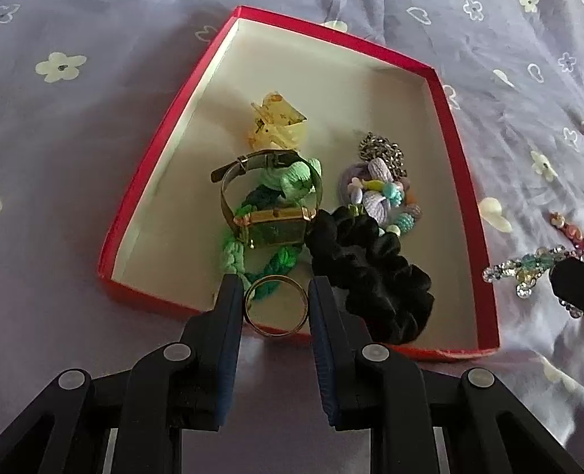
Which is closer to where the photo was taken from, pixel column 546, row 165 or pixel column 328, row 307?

Pixel column 328, row 307.

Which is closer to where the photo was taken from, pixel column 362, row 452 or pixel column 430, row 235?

Pixel column 362, row 452.

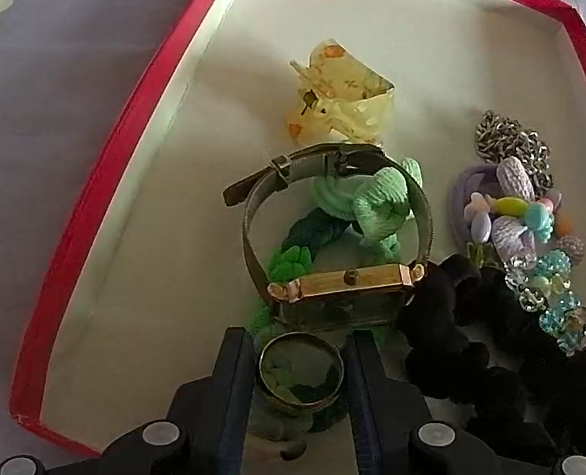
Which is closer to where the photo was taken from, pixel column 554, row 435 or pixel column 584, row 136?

Pixel column 554, row 435.

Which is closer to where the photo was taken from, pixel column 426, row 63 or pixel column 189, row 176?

Pixel column 189, row 176.

